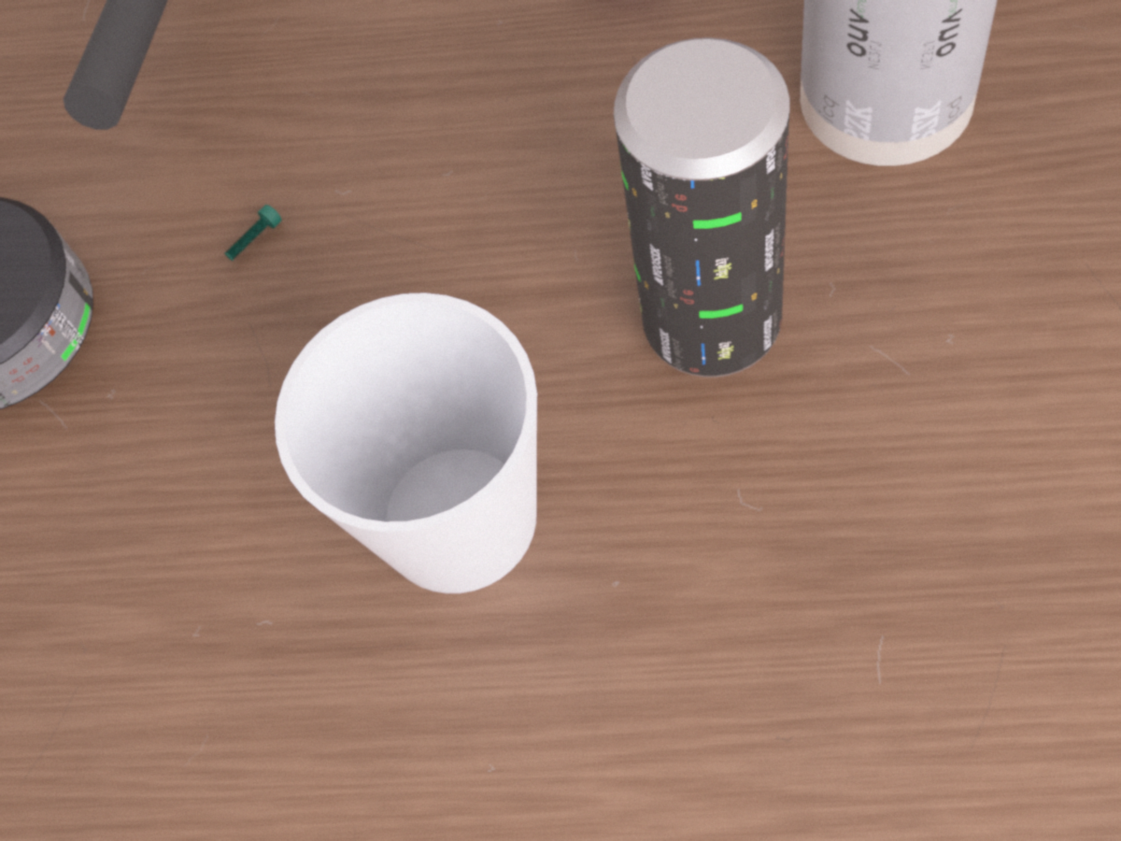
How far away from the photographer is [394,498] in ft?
1.744

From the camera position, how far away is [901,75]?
0.525m

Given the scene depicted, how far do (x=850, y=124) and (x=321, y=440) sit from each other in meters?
0.241

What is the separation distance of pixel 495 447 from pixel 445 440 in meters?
0.020

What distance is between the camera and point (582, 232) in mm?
578

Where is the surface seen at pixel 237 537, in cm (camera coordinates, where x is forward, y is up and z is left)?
(53.7, -4.4, 12.0)

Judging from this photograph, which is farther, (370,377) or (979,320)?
(979,320)

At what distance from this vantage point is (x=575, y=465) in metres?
0.533

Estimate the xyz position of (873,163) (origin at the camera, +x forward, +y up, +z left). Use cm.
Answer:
(57.5, 10.2, -12.5)

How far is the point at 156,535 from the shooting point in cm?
54.1

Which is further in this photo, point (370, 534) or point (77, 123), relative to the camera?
point (77, 123)

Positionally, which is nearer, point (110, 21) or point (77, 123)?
point (110, 21)

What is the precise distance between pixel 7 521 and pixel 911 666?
339 mm

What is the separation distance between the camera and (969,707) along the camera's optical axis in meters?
0.477

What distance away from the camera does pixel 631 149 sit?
0.433 meters

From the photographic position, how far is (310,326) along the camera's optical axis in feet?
1.883

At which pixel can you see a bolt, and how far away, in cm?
(255, 231), 59.0 cm

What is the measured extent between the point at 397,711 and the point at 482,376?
0.120m
